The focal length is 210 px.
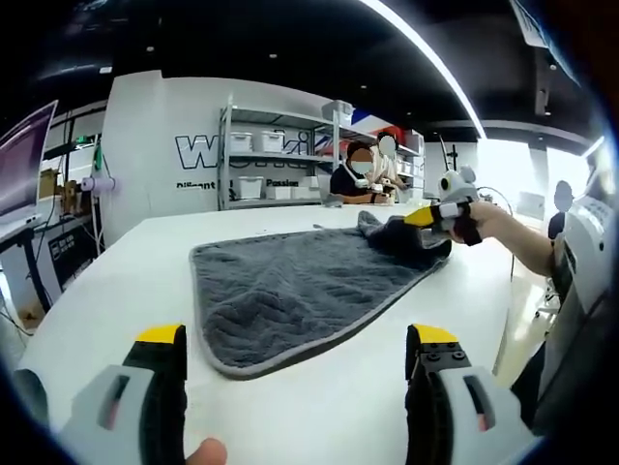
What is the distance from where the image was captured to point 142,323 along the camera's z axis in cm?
16.3

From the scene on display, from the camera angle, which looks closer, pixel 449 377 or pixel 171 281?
pixel 449 377

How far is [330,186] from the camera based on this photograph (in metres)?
1.959

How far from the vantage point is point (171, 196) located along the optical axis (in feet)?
7.768

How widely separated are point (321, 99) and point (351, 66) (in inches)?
41.69

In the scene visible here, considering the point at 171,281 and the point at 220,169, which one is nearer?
the point at 171,281

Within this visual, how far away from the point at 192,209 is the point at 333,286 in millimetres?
2890

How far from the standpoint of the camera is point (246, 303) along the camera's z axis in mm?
186

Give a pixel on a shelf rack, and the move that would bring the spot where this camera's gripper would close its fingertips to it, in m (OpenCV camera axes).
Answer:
(276,156), offset (-0.369, -1.036, 2.306)

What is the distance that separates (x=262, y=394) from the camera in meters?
0.112

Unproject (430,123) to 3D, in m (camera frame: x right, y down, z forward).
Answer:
(3.828, -3.397, 4.698)

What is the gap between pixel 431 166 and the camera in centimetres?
524.8

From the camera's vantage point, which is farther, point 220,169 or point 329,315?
point 220,169

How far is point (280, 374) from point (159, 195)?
2966 millimetres

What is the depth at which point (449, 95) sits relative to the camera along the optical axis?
286.8 cm

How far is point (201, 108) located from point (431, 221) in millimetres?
3257

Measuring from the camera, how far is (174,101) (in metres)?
2.023

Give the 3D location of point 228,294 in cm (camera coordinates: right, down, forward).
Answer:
(-9.3, 7.2, 22.9)
